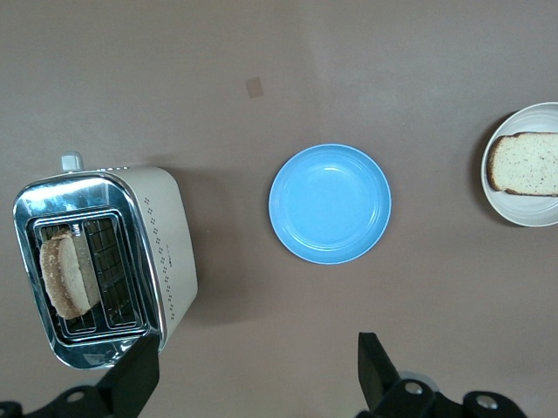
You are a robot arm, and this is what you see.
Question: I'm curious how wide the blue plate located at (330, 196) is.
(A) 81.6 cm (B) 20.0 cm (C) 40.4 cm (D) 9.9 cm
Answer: B

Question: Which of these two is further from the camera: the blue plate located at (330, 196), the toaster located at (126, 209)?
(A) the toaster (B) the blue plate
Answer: B

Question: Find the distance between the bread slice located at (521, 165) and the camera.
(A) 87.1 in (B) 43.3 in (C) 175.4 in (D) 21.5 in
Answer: D

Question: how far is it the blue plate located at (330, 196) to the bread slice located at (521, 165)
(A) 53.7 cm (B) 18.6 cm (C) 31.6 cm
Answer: C

